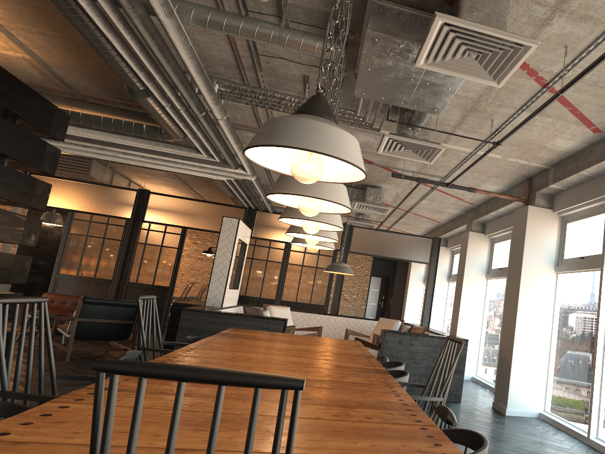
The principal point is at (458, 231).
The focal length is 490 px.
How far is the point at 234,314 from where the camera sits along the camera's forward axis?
5906 millimetres

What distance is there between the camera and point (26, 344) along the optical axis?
6.77 meters

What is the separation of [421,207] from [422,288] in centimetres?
530

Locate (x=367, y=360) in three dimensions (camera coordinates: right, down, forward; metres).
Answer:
(-0.60, 0.86, 3.29)

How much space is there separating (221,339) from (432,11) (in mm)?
2667

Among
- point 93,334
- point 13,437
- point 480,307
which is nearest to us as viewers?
point 13,437

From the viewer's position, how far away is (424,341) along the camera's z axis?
21.3 ft

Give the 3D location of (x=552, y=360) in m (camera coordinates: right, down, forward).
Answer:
(1.21, 1.64, 6.30)

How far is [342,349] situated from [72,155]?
6.37 m

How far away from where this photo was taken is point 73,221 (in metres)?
10.1

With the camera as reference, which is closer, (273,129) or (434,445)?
(273,129)

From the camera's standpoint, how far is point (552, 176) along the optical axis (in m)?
6.16

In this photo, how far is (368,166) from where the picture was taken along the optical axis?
23.7ft

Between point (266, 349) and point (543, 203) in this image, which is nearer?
point (266, 349)

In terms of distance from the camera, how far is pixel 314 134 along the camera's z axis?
4.43ft

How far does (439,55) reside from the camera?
303 centimetres

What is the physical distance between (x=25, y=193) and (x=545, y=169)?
557 centimetres

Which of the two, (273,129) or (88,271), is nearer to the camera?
(273,129)

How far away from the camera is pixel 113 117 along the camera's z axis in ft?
18.4

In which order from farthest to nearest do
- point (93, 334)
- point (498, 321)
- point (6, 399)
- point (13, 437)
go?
1. point (498, 321)
2. point (93, 334)
3. point (6, 399)
4. point (13, 437)

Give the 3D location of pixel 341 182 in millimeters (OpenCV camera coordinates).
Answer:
(-391, -166, 1645)

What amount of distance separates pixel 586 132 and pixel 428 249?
21.3 ft

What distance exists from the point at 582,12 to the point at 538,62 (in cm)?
69
